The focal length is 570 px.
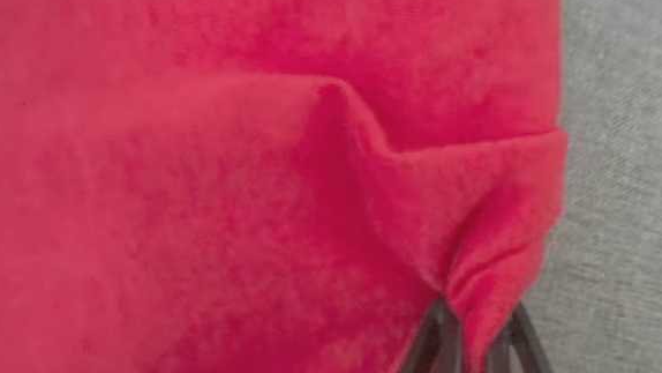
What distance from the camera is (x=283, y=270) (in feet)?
0.389

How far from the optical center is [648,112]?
4.44 inches

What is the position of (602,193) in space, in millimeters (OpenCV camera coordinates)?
(56, 0, 111)

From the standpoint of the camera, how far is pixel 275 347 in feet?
0.382

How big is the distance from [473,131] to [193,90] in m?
0.056

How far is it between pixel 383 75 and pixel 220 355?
6.5 centimetres

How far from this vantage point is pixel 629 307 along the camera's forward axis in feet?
0.344

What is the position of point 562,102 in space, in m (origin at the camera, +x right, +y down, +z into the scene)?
(0.048, -0.019, 0.116)

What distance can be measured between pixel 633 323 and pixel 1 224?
12.8 centimetres

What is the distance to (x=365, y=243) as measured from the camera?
11.6cm

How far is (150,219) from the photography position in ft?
0.408

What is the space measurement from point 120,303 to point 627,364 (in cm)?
10.3

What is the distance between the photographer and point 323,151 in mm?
120

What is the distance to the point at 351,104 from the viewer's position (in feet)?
0.389

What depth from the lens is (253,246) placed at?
0.394 ft

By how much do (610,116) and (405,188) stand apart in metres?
0.048

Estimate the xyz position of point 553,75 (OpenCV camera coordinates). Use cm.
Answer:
(4.4, -2.3, 11.2)

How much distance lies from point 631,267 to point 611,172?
0.021 m
